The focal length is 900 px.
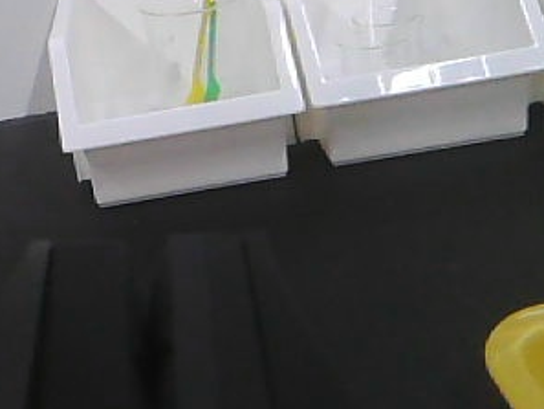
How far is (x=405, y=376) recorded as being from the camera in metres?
0.42

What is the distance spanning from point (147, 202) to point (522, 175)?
0.756 ft

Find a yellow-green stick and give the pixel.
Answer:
(213, 88)

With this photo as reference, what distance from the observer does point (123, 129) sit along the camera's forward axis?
55.0cm

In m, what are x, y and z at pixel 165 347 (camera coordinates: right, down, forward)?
(-0.011, 0.014, 0.092)

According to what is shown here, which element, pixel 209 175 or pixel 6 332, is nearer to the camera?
pixel 6 332

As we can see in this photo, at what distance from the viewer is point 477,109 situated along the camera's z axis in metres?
0.60

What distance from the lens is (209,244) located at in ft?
0.36

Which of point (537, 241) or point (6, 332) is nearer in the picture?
point (6, 332)

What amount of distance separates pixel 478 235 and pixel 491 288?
5.3 cm

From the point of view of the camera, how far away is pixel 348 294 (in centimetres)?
47.9

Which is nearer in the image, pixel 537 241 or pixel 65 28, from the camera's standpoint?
pixel 537 241

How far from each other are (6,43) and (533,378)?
52.7cm

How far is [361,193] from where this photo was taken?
1.884ft

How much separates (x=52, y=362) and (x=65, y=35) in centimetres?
50.9

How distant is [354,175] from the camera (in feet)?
1.95

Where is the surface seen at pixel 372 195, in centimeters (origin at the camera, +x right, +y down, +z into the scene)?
(6.1, -0.6, 57.0)

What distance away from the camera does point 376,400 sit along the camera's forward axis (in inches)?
16.02
